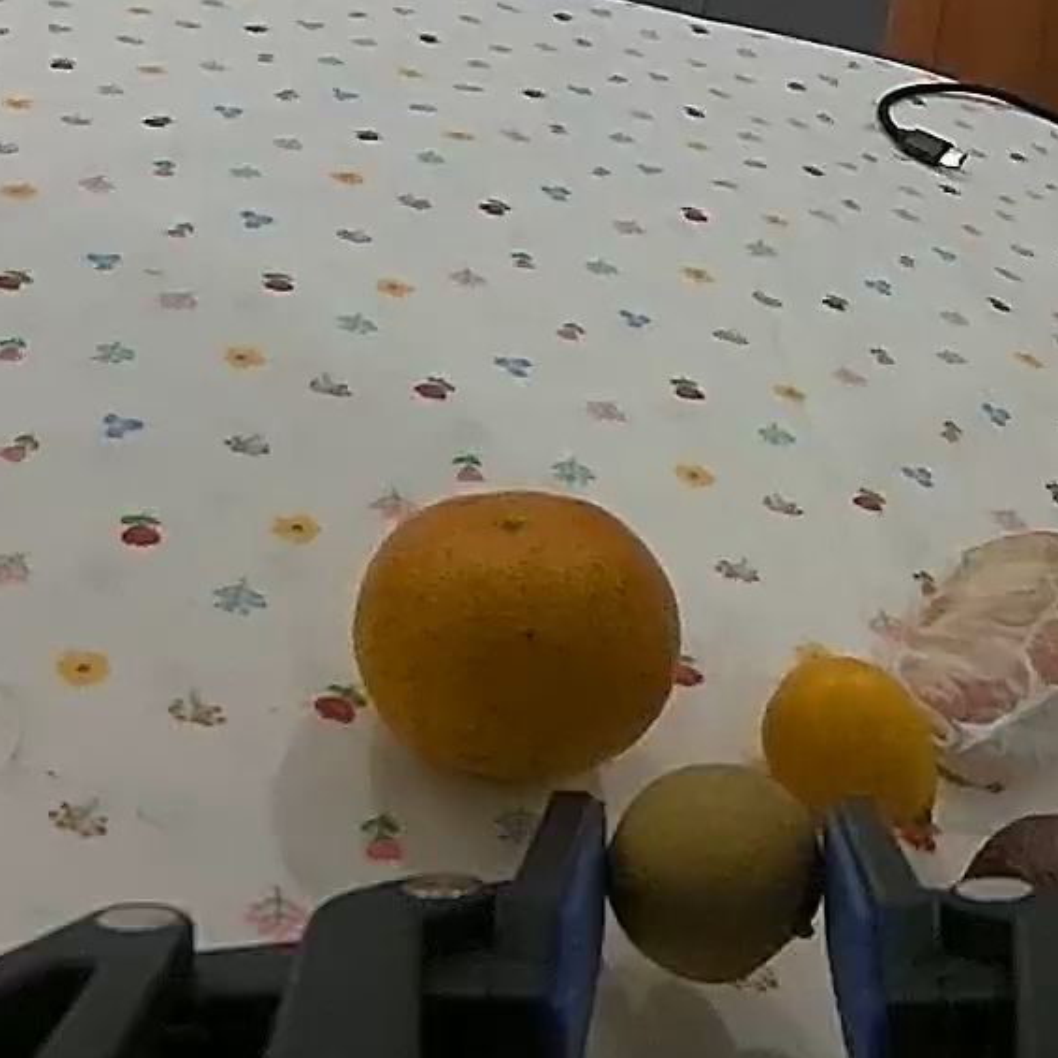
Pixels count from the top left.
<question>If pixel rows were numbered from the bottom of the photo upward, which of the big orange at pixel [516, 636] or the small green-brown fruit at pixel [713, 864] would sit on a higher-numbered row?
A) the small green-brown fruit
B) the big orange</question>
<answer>B)</answer>
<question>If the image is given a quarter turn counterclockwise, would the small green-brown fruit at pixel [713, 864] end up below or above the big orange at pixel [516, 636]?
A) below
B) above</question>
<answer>B)</answer>
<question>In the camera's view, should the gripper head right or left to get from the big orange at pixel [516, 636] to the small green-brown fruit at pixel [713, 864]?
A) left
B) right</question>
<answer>B)</answer>
